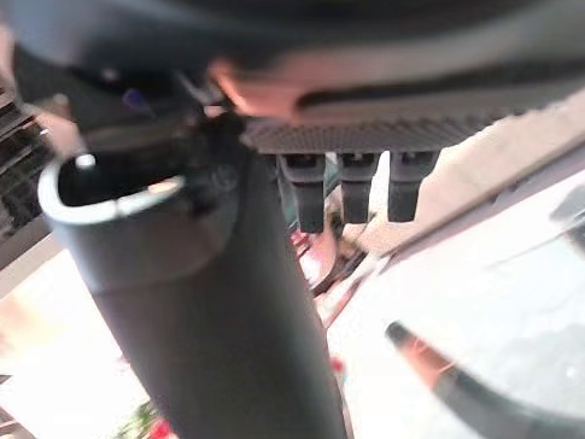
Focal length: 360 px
measured depth of the surface at 304,287 (m): 0.072
the surface at 276,223 range from camera (m): 0.063
depth of the surface at 83,222 (m): 0.050
the surface at 233,376 z-depth (m): 0.064
closest to lens, the surface at 296,353 or the surface at 404,98: surface at 404,98
depth at the surface at 209,425 (m): 0.068
distance the surface at 404,98 to the surface at 296,353 (m): 0.049
